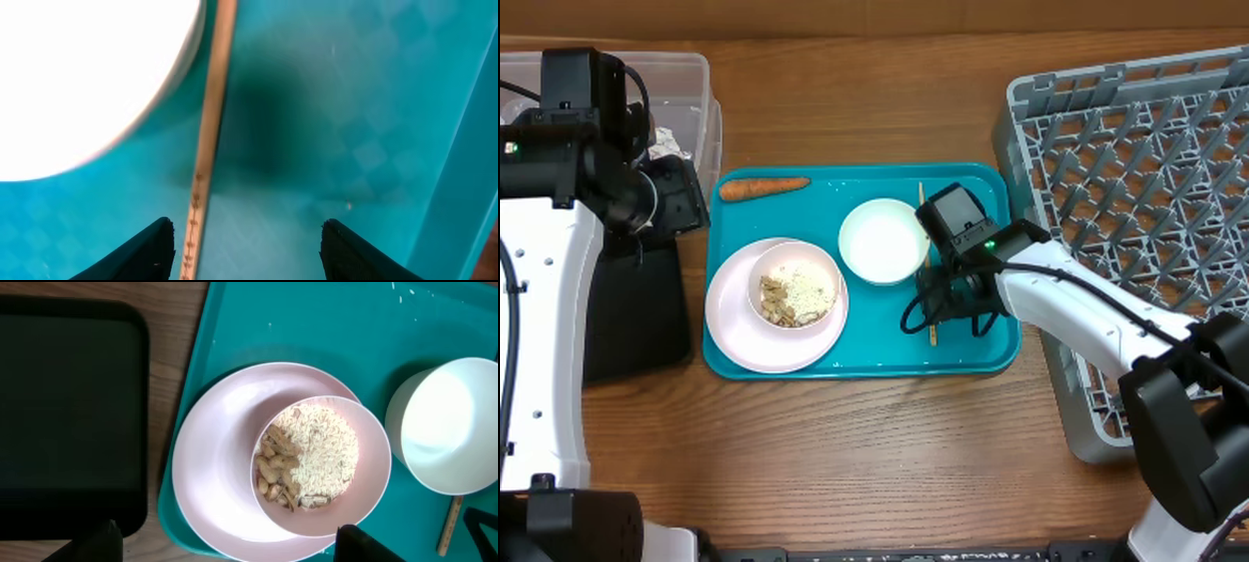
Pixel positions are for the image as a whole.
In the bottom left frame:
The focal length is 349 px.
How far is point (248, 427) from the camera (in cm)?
31.1
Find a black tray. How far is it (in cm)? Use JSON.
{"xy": [4, 415], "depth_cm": 29.1}
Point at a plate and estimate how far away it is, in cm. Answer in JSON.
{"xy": [219, 468], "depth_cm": 31.3}
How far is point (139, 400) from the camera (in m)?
0.303
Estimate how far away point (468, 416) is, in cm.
33.6
